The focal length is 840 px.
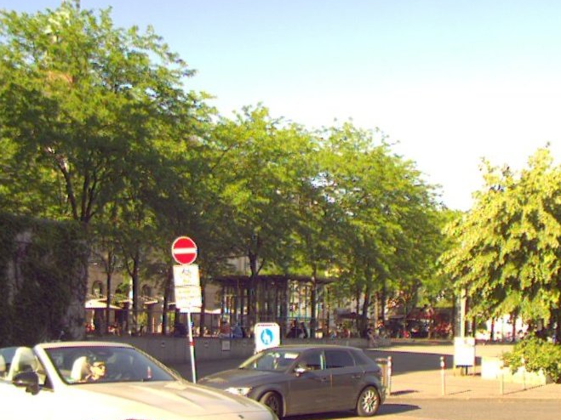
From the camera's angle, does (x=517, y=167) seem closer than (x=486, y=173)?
Yes

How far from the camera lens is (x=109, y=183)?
29.6 metres

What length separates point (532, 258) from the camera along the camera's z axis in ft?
87.5

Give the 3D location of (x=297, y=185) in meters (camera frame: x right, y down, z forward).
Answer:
(0.82, -1.18, 46.52)

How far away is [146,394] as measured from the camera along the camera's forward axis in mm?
6900

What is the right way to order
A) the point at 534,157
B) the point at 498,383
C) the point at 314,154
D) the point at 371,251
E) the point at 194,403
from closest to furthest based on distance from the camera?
the point at 194,403 → the point at 498,383 → the point at 534,157 → the point at 314,154 → the point at 371,251

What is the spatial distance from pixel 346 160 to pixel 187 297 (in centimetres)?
3153

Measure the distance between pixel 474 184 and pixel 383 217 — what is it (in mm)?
24393

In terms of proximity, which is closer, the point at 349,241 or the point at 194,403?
the point at 194,403

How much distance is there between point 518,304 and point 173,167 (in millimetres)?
13582

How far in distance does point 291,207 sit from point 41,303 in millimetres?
23170

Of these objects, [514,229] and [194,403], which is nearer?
[194,403]

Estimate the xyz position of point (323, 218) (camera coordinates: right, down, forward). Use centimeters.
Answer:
(224, 54, 4719)

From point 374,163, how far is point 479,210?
94.9 feet

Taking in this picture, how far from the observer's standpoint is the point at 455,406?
57.1 feet

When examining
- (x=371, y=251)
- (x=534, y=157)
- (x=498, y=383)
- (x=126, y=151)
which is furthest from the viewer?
(x=371, y=251)

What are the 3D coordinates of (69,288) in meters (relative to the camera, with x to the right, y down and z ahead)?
(-7.29, 2.58, 28.22)

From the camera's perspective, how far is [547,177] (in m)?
26.1

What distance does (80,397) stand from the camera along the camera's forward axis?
22.5 ft

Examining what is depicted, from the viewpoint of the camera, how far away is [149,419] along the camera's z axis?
6429mm

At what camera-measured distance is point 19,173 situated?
125 ft

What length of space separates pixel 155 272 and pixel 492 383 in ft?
176

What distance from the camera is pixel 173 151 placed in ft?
103
